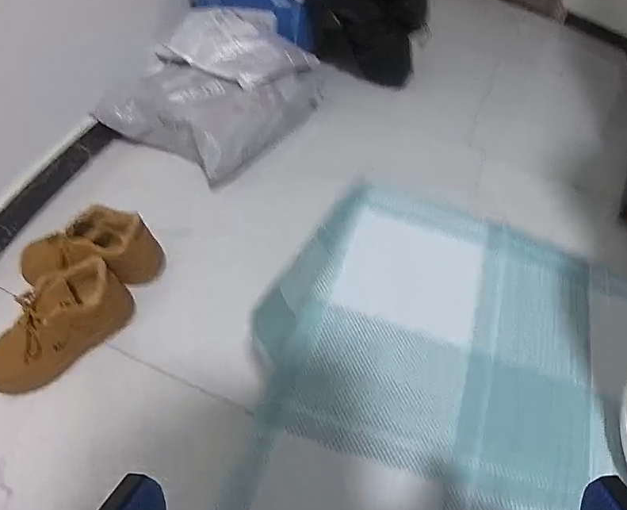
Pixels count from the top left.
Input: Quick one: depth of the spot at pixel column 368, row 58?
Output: 1182mm
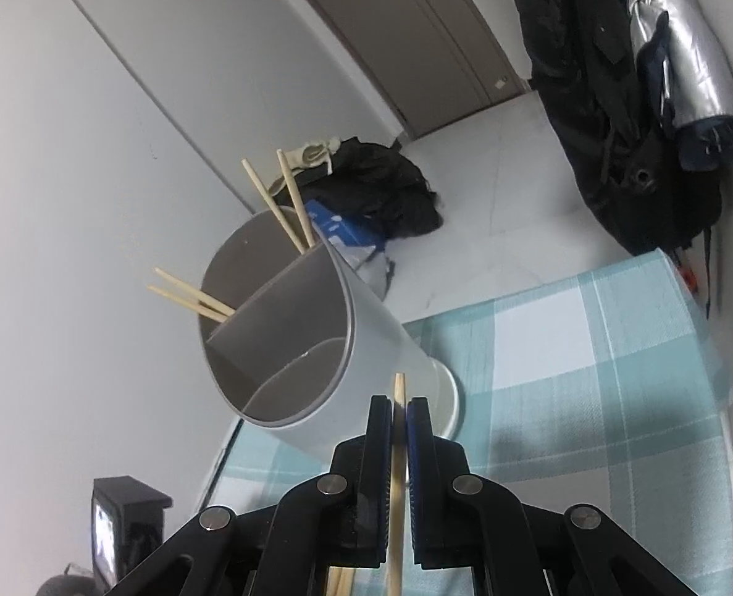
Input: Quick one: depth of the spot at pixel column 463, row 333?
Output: 309mm
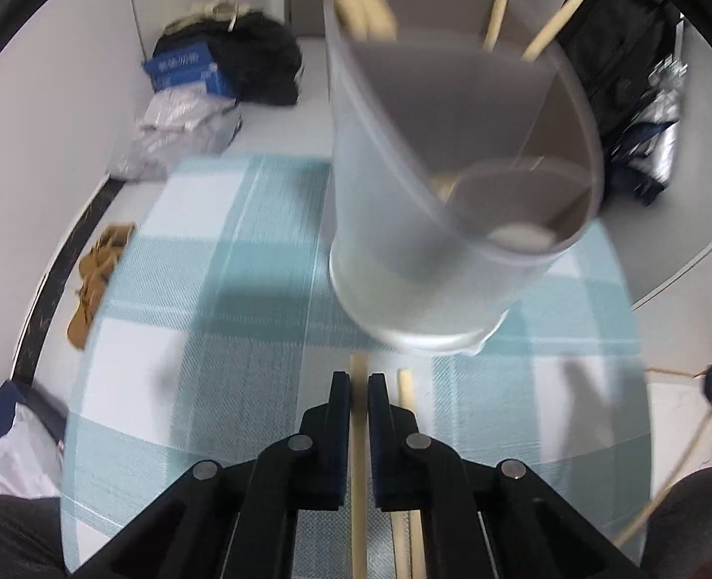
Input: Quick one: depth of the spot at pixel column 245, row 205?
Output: 224mm
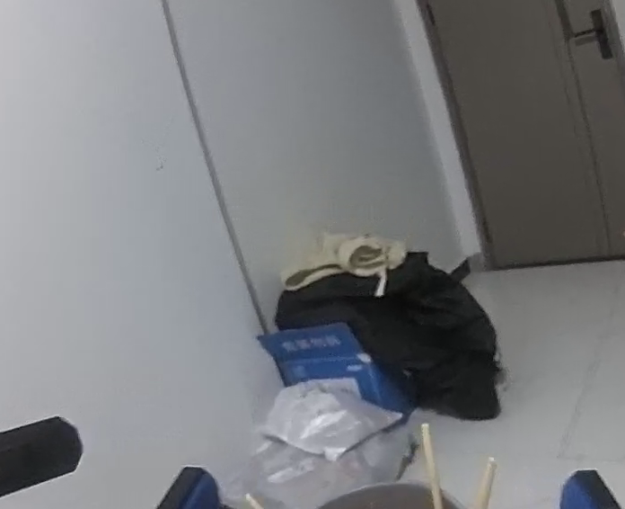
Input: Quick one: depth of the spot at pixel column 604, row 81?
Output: 2037mm
